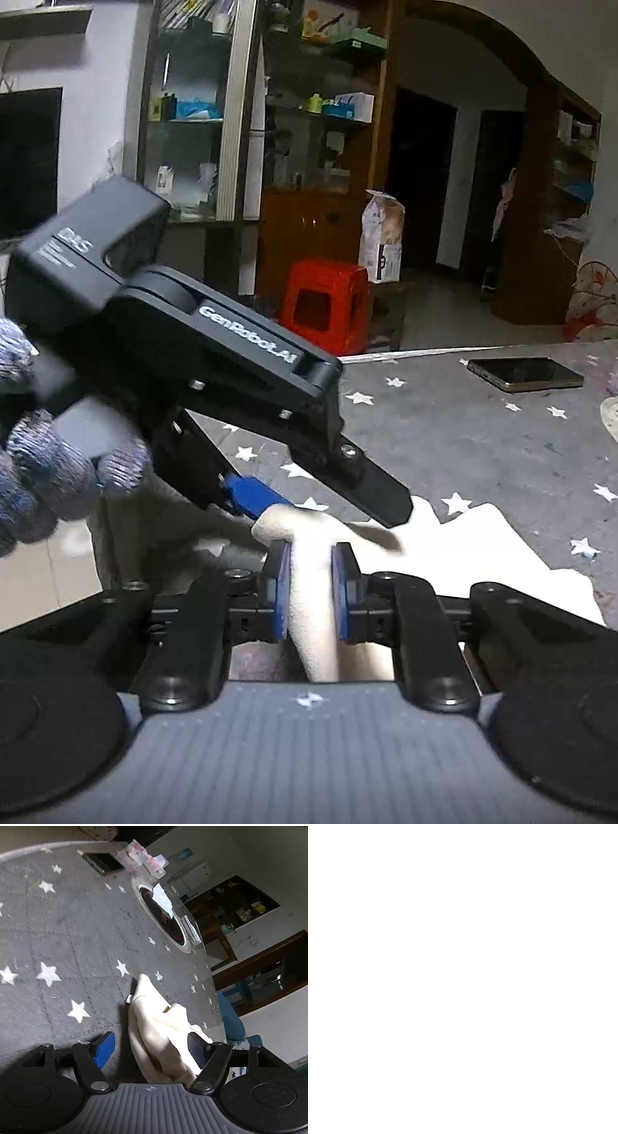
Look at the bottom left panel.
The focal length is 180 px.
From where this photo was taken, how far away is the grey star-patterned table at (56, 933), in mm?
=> The camera sees the grey star-patterned table at (56, 933) at a depth of 165 mm.
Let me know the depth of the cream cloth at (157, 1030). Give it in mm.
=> Along the camera's viewing axis, the cream cloth at (157, 1030) is 160 mm out.
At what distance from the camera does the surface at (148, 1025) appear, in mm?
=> Looking through the camera, the surface at (148, 1025) is about 162 mm away.
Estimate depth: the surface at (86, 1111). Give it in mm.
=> By my estimate, the surface at (86, 1111) is 42 mm from the camera.
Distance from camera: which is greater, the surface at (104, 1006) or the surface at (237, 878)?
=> Of the surface at (104, 1006) and the surface at (237, 878), the one sitting further away is the surface at (237, 878).
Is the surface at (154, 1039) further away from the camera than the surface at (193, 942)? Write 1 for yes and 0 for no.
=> 0
